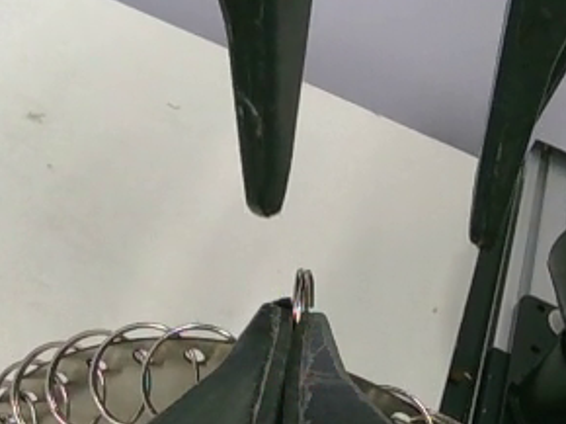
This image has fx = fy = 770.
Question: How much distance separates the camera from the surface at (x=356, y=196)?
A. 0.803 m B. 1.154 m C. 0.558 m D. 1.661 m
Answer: C

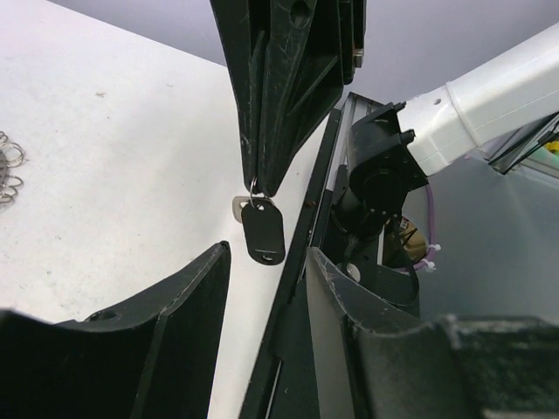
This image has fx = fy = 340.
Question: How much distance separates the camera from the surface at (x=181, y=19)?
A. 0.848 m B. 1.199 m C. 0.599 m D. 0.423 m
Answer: C

